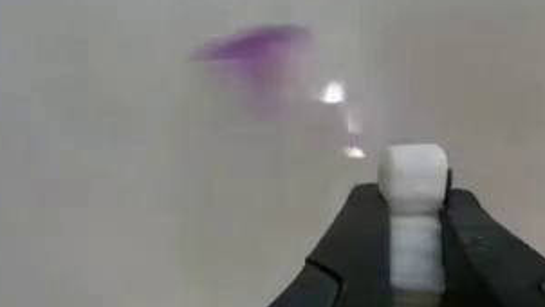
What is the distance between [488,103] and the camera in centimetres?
13.5

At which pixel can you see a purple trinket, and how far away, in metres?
[251,46], 0.150 metres

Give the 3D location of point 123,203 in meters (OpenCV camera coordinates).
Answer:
(-0.039, 0.013, 0.166)

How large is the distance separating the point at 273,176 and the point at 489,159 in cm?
5.5

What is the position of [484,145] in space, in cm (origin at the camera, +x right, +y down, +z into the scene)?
(5.1, -0.2, 13.6)

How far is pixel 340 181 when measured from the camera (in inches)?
5.83

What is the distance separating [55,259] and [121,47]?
0.061m

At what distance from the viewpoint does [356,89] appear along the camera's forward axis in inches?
5.66

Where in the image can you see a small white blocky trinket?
(414, 177)

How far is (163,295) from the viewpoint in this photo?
16.6cm

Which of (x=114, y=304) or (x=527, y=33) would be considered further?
(x=114, y=304)

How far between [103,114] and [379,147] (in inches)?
2.90

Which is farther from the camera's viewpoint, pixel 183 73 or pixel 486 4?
pixel 183 73

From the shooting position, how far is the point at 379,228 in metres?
0.087

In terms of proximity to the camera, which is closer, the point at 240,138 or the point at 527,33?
the point at 527,33

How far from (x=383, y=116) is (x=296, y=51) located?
0.027 meters

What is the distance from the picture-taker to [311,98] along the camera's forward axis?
147 millimetres

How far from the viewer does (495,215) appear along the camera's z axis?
0.138 meters

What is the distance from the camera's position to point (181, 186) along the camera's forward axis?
16.0 centimetres
